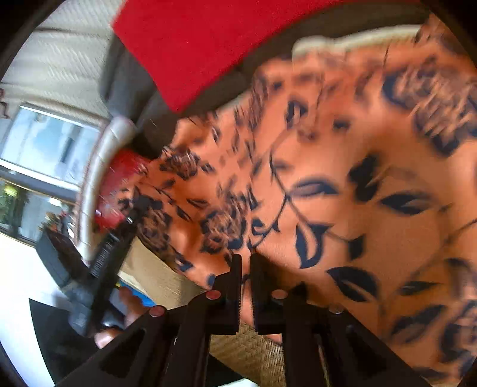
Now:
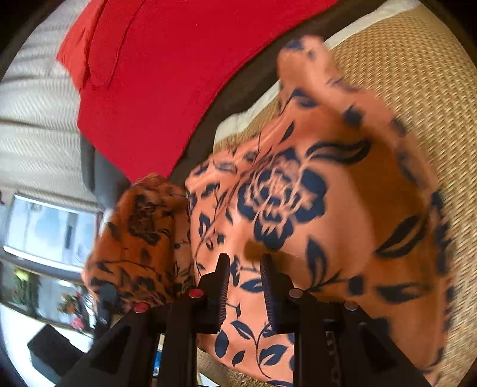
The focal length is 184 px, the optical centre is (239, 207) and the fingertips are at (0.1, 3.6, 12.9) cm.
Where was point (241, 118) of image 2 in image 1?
[333, 41]
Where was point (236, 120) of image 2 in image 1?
[325, 41]
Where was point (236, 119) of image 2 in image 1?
[325, 40]
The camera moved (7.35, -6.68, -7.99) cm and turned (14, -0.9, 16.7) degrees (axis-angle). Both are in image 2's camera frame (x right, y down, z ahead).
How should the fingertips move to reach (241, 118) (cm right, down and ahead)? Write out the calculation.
Same point in image 1: (333, 41)
Lens distortion: too large to triangulate
Estimated depth: about 28.1 cm
Right of the camera: about 0.5 cm
Down from the camera: about -14.8 cm
From the fingertips = (right, down, depth) - fingertips = (0.5, -14.8, 28.1) - (0.1, 3.6, 12.9) = (0.4, -18.4, 15.2) cm
Between the fingers? no
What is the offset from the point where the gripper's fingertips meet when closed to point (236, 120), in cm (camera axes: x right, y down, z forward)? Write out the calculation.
Same point in image 1: (325, 41)
Lens distortion: too large to triangulate
Estimated depth: about 29.3 cm
Right of the camera: about -0.4 cm
Down from the camera: about -15.2 cm
From the fingertips = (right, down, depth) - fingertips = (-0.4, -15.2, 29.3) - (0.1, 3.6, 12.9) = (-0.5, -18.8, 16.4) cm
Between the fingers? no
